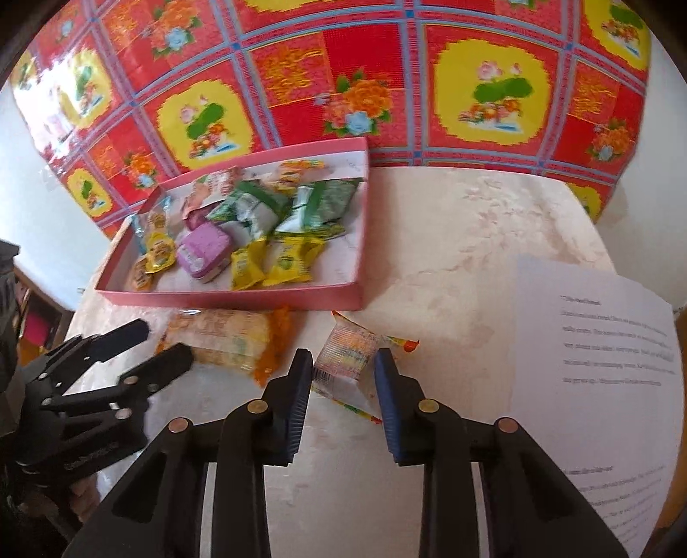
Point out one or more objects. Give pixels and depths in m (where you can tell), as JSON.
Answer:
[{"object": "small clear candy packet", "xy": [345, 355]}, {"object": "cracker pack", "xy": [223, 338], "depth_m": 0.143}, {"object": "printed paper sheet", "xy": [604, 342]}]

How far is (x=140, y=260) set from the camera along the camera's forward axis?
0.720ft

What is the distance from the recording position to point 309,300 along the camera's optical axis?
159 mm

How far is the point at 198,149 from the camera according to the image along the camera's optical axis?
0.811ft

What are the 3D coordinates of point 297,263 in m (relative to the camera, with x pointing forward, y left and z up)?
(0.172, 0.030, 0.011)

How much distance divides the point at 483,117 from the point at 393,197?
124 millimetres

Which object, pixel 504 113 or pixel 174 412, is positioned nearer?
pixel 174 412

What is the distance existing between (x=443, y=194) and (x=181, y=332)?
233 mm

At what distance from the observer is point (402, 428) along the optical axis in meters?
0.069

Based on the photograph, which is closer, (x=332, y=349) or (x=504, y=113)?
(x=332, y=349)

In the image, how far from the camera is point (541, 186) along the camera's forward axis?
20.3 cm

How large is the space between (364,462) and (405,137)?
264mm

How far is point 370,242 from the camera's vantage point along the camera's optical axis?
0.196m

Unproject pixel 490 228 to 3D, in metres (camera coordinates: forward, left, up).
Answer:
(0.182, -0.114, 0.040)

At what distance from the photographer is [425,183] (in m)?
0.226

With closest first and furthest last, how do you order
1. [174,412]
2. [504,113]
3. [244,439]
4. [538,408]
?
[244,439] → [538,408] → [174,412] → [504,113]

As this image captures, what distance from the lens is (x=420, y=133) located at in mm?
222

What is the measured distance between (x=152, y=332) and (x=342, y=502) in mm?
199
